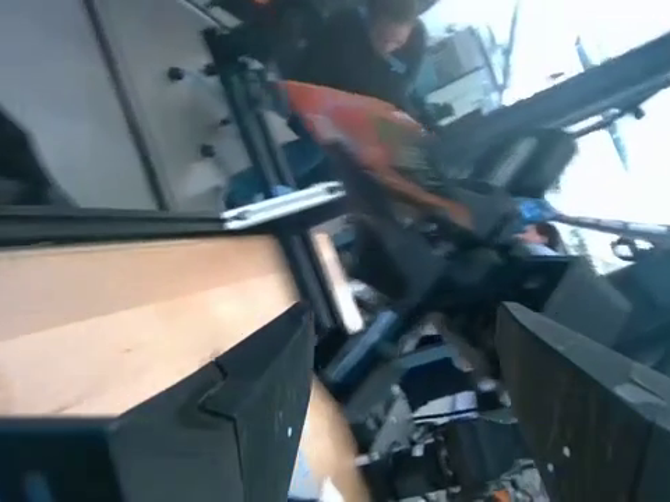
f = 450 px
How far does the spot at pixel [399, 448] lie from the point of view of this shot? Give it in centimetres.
Approximately 59.2 centimetres.

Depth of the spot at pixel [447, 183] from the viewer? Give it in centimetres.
Around 21.5 centimetres.

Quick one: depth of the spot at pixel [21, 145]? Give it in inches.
23.6 inches, roughly.

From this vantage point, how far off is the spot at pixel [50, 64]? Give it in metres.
About 1.444 metres.

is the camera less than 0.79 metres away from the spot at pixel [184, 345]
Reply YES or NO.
YES

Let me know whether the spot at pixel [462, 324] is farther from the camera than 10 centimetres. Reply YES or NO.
YES

